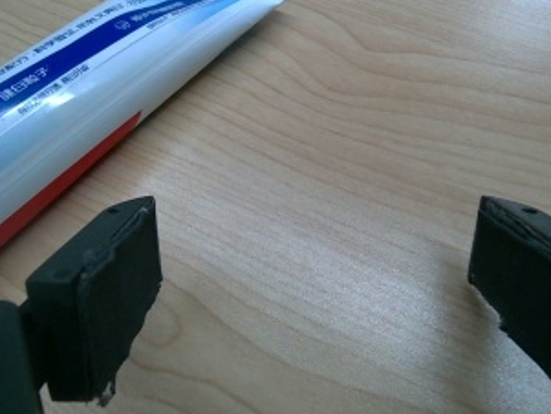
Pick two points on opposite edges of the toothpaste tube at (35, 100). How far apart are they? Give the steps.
True size ≈ 3.8 cm
Opposite edges: (4, 64), (90, 164)
Size in the image = √((90 - 4)² + (164 - 64)²) = 132 px
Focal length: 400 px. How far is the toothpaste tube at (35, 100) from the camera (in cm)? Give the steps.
Distance = focal length · true size / size in the image = 400 · 3.8 / 132 = 11.5 cm
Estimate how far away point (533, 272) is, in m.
0.069
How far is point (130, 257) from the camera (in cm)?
7.7
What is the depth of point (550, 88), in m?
0.136
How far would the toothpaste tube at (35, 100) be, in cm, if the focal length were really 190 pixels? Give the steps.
Distance = focal length · true size / size in the image = 190 · 3.8 / 132 = 5.5 cm
